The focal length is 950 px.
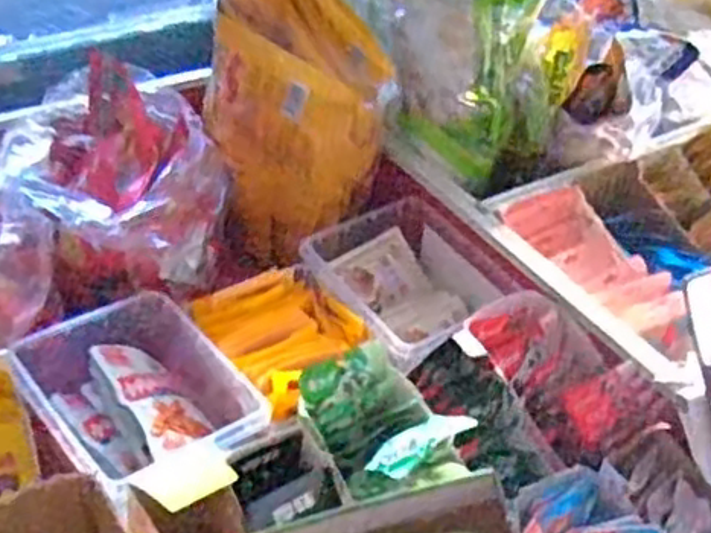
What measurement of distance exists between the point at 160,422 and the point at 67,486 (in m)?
0.169

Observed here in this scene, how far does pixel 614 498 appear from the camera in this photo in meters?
0.770

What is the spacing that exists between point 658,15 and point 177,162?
917mm

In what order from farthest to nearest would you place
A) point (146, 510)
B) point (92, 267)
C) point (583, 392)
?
1. point (92, 267)
2. point (583, 392)
3. point (146, 510)

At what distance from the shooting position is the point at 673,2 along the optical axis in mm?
1531

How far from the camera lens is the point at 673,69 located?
123.2 centimetres

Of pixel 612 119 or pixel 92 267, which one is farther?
pixel 612 119

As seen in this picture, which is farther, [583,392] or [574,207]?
[574,207]

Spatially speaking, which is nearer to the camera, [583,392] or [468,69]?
[583,392]

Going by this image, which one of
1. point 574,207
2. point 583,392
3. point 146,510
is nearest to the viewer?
point 146,510

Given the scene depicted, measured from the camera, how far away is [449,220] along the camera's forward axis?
1.047m

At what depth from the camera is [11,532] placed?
67.0 cm

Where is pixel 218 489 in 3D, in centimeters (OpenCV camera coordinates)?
(-10.6, 17.3, 74.1)

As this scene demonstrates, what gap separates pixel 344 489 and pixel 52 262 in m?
0.365

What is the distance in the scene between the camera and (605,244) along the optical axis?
1.024m

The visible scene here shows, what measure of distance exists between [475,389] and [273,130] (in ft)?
1.276

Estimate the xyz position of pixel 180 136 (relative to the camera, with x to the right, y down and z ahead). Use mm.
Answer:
(-183, -136, 1000)

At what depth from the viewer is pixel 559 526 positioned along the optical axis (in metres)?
0.744

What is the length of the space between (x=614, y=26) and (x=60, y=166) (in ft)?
2.457

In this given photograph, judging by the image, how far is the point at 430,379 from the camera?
0.869 m

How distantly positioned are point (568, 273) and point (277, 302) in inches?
12.30

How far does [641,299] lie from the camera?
0.949 meters

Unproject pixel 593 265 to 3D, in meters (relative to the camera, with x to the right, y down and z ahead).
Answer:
(0.256, -0.001, 1.010)
